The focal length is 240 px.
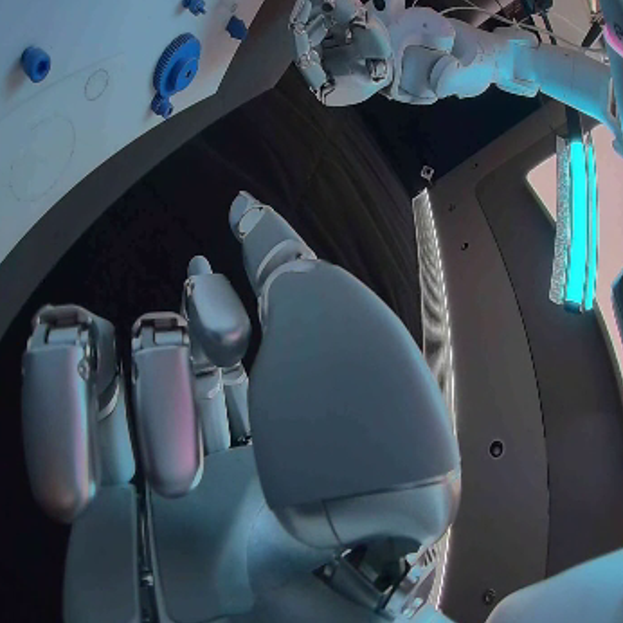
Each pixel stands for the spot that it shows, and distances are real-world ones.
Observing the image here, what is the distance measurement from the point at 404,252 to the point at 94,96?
2222mm

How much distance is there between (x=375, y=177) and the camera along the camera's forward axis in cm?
210.3

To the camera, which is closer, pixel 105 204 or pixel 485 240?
pixel 105 204

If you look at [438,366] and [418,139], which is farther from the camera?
[418,139]

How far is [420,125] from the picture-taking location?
246.9cm

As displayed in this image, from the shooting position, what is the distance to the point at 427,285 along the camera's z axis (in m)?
2.106

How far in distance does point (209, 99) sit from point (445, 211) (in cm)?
278.8

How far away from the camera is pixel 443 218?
243.4 centimetres

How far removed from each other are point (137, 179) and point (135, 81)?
0.181m

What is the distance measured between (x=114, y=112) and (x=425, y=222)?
115.74 inches

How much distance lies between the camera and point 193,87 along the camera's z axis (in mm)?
244

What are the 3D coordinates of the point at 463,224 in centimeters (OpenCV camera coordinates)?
(156.4, -67.9, 216.8)

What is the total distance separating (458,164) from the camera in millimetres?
2654

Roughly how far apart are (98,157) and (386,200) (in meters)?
2.285

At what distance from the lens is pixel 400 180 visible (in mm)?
2796

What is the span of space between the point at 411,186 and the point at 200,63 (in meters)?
3.136

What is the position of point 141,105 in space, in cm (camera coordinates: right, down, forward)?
(-16.9, -17.4, 17.2)

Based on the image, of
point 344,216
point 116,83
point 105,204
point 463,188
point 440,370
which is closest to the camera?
point 116,83

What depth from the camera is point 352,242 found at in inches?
52.34

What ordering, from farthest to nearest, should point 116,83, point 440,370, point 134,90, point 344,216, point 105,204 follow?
point 440,370 → point 344,216 → point 105,204 → point 134,90 → point 116,83

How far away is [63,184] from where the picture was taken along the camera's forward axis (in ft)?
0.420

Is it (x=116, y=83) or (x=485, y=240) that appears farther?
(x=485, y=240)

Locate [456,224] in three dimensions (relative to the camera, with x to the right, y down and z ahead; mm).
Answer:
(1529, -699, 2249)
